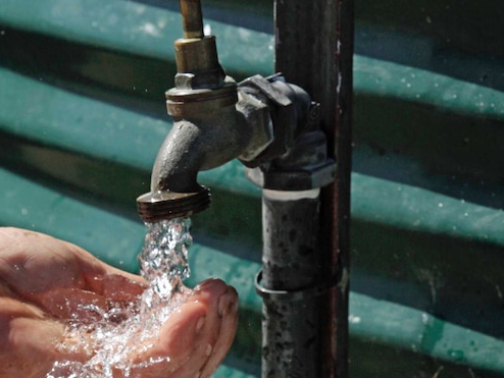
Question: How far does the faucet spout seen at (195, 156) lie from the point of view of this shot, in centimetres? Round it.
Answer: 86 cm

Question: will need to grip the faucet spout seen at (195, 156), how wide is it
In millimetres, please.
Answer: 27 mm

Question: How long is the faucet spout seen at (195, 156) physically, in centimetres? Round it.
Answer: 8 cm

